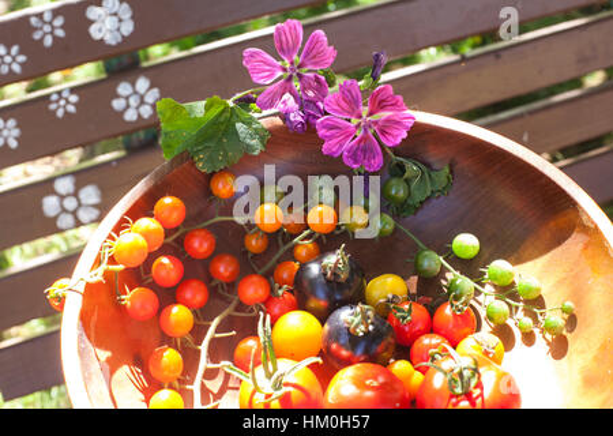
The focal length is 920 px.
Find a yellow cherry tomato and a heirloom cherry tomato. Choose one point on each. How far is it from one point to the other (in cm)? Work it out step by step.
Yellow cherry tomato: pixel (482, 346), depth: about 53.1 cm
Heirloom cherry tomato: pixel (467, 384), depth: about 49.4 cm
Offset across the image: about 2.2 cm
Depth offset = 53.1 - 49.4 = 3.7 cm
Total distance = sqrt(offset across the image^2 + depth offset^2) = sqrt(2.2^2 + 3.7^2) = 4.3 cm
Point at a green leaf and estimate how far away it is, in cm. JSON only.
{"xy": [210, 132], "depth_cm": 56.9}
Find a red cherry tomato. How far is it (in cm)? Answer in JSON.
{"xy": [365, 388], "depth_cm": 50.0}
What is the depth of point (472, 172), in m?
0.59
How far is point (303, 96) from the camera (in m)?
0.56
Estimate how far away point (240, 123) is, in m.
0.57
